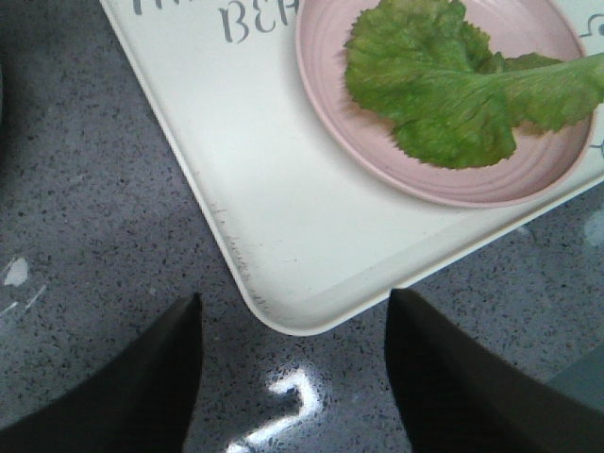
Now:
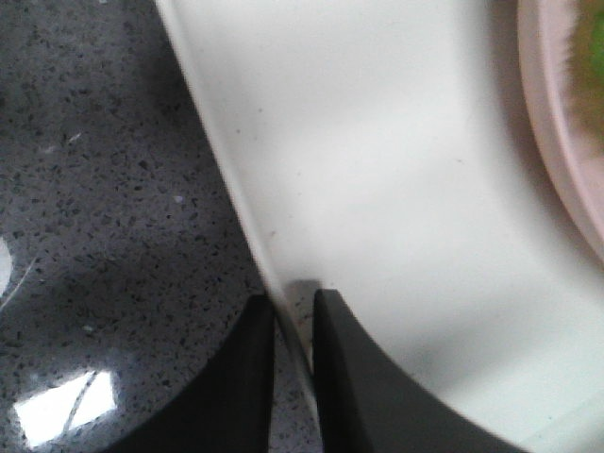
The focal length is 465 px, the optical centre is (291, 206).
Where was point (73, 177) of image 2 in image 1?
[87, 153]
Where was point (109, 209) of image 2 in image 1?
[111, 172]
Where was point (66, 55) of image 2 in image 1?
[84, 82]
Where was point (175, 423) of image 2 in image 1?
on the gripper
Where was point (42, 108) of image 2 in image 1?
[69, 113]
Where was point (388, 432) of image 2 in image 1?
on the gripper
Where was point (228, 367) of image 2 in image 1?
on the gripper
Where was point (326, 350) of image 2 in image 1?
on the gripper
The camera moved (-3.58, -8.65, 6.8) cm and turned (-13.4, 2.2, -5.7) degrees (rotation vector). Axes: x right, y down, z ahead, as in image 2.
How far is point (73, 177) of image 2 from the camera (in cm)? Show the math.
Same point in image 1: (87, 153)
Lens distortion: small
Corrected for the turn = (87, 153) rotated by (13.4, -2.2, 5.7) degrees = (64, 12)
Parallax in y = 12 - 177 = -165 px
Pixels from centre = 12 - 206 = -194 px
Depth = (focal length * move down - pixels from centre * move ahead) / parallax = (465 * (-8.65) - (-194) * 6.8) / (-165) = (-4022.25 - (-1319.2)) / (-165) = -2703.05 / (-165) = 16.4 cm
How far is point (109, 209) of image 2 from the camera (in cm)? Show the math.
Same point in image 1: (111, 172)
Lens distortion: small
Corrected for the turn = (111, 172) rotated by (13.4, -2.2, 5.7) degrees = (90, 37)
Parallax in y = 37 - 209 = -172 px
Pixels from centre = 37 - 206 = -169 px
Depth = (focal length * move down - pixels from centre * move ahead) / parallax = (465 * (-8.65) - (-169) * 6.8) / (-172) = (-4022.25 - (-1149.2)) / (-172) = -2873.05 / (-172) = 16.7 cm
